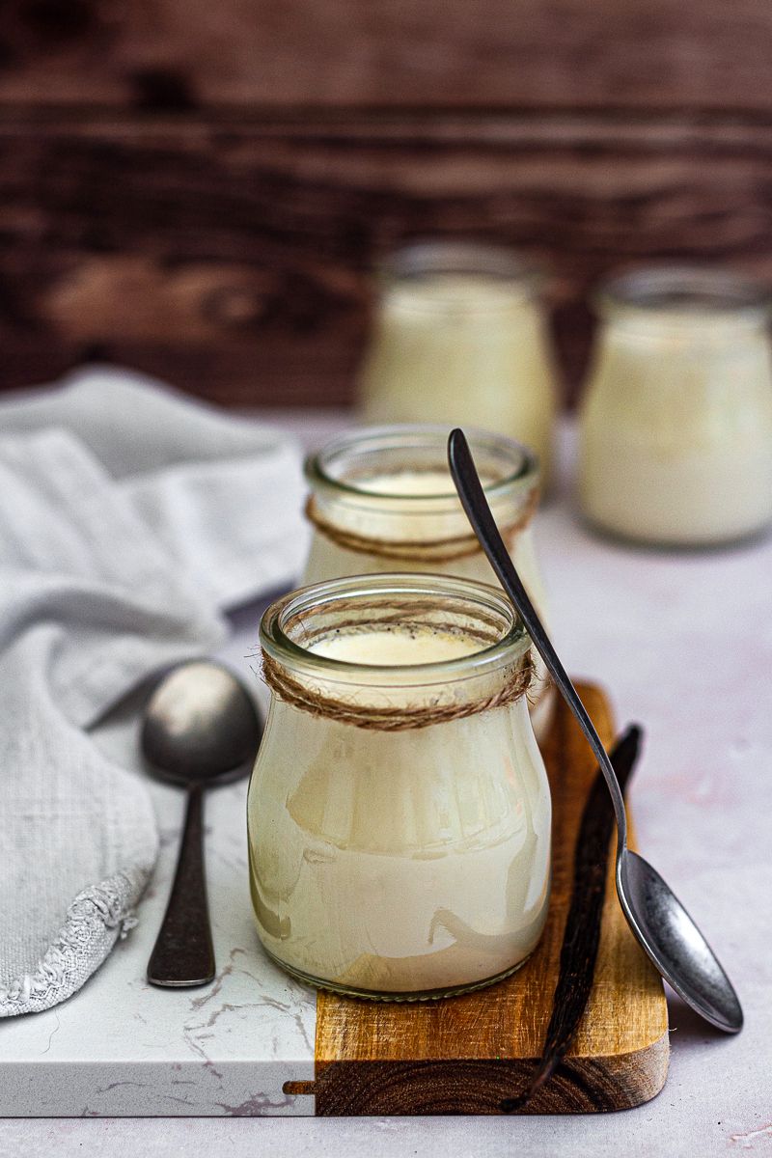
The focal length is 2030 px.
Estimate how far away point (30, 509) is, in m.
0.665
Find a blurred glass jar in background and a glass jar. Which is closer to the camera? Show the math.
Blurred glass jar in background: pixel (423, 515), depth ≈ 54.0 cm
Glass jar: pixel (397, 789), depth ≈ 43.6 cm
Depths: 43.6 < 54.0
Closer: glass jar
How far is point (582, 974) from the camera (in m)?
0.460
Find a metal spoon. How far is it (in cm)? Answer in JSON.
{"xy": [633, 869], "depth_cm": 47.2}
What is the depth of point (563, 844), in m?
0.513
